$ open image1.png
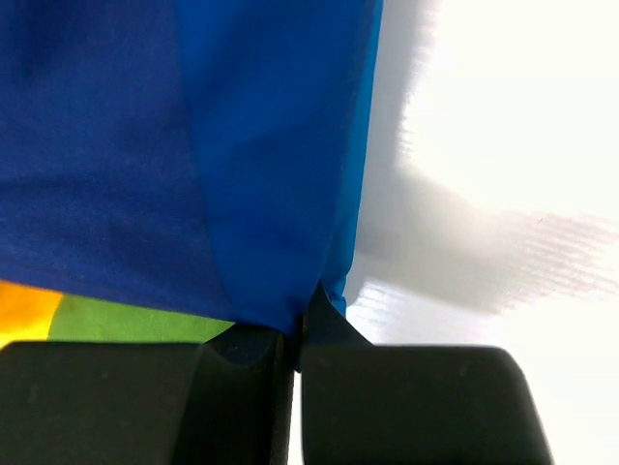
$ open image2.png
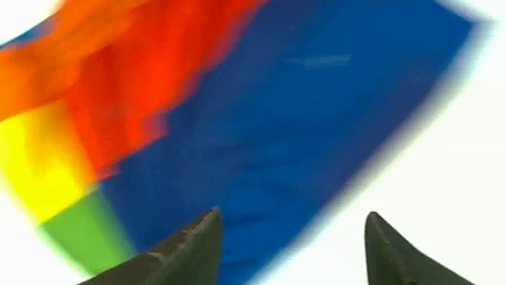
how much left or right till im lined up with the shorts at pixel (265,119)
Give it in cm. Left: 2.5 cm
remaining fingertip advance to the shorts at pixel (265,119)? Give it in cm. 13.5 cm
